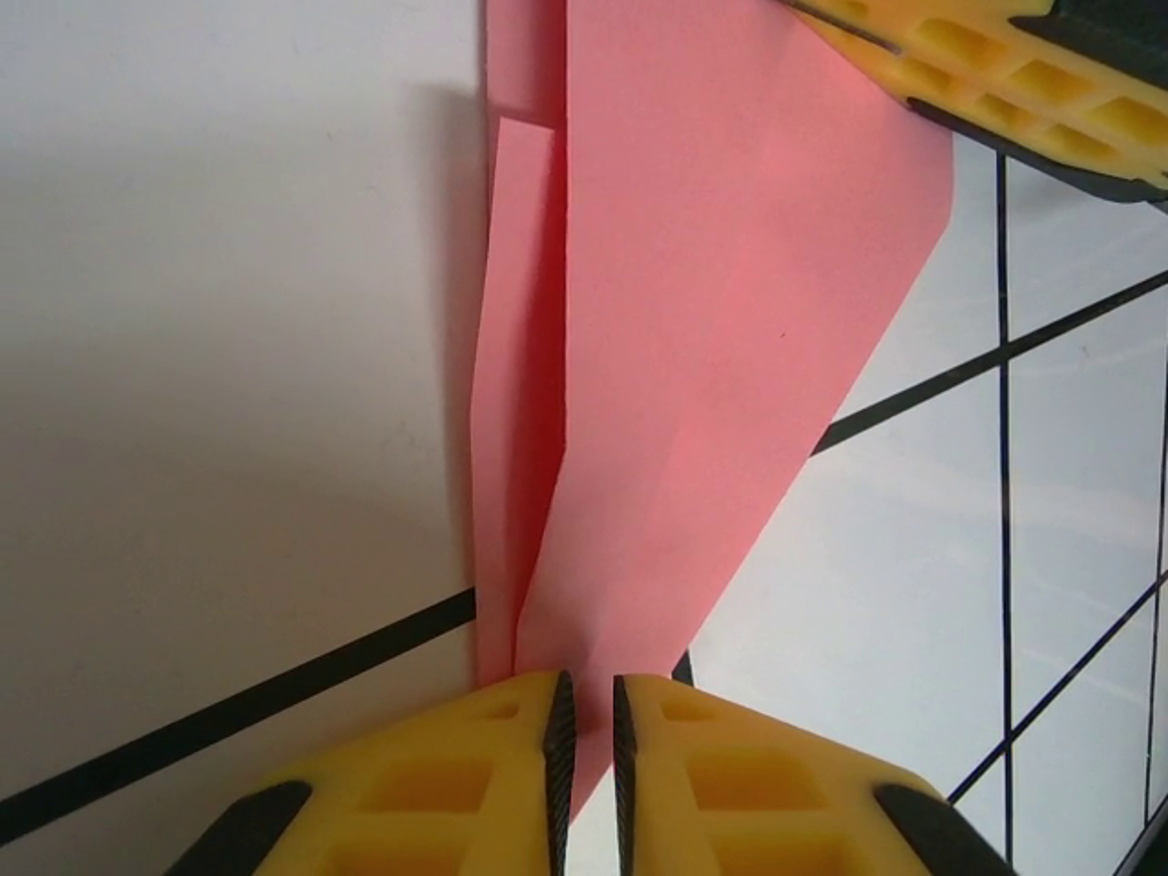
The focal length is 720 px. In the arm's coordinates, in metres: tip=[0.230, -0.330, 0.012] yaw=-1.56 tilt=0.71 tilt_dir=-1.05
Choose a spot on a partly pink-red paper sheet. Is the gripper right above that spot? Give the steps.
Partly pink-red paper sheet: at (760, 201)
Going straight down, the gripper lands at: (582, 699)
Gap right in the image ≈ 0.032 m
Gap up in the image ≈ 0.067 m
Image right, in the arm's axes = (cos(yaw), sin(yaw)) = (cos(-1.56), sin(-1.56)) = (0.011, -1.000)
Image up, in the arm's axes = (-sin(yaw), cos(yaw)) = (1.000, 0.011)
Move = gap right × image right + gap up × image up = 0.032 × (0.011, -1.000) + 0.067 × (1.000, 0.011) = (0.067, -0.031) m
Goal = tip + move = (0.230, -0.330) + (0.067, -0.031) = (0.297, -0.361) m
Length of the move = √(0.067² + (-0.031)²) = 0.074 m
Lined up (within 0.02 m)? 0.074 ≥ 0.02, so no
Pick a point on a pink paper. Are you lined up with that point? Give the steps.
Pink paper: at (517, 400)
Going straight down, the gripper lands at: (582, 699)
Gap right in the image ≈ -0.010 m
Gap up in the image ≈ 0.039 m
Image right, in the arm's axes = (cos(yaw), sin(yaw)) = (cos(-1.56), sin(-1.56)) = (0.011, -1.000)
Image up, in the arm's axes = (-sin(yaw), cos(yaw)) = (1.000, 0.011)
Move = gap right × image right + gap up × image up = -0.010 × (0.011, -1.000) + 0.039 × (1.000, 0.011) = (0.039, 0.010) m
Goal = tip + move = (0.230, -0.330) + (0.039, 0.010) = (0.269, -0.320) m
Length of the move = √(0.039² + 0.010²) = 0.040 m
Lined up (within 0.02 m)? 0.040 ≥ 0.02, so no
